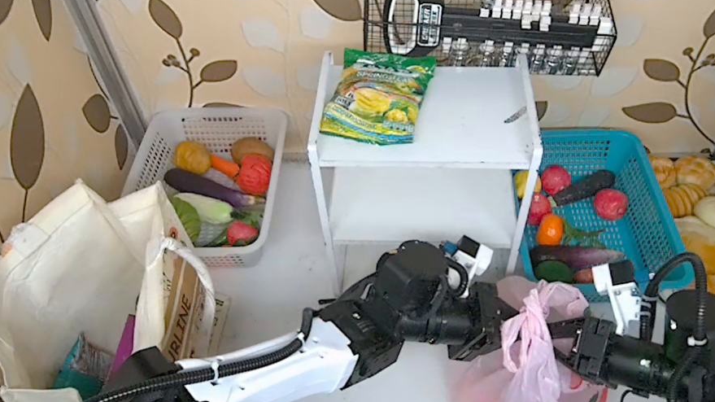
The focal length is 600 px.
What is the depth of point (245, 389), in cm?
49.5
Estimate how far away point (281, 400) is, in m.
0.541
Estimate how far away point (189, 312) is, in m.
0.878
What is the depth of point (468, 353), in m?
0.720
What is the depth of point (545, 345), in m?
0.681
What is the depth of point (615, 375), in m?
0.708
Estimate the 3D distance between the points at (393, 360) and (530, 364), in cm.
15.6
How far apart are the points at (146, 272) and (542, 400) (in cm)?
50.2
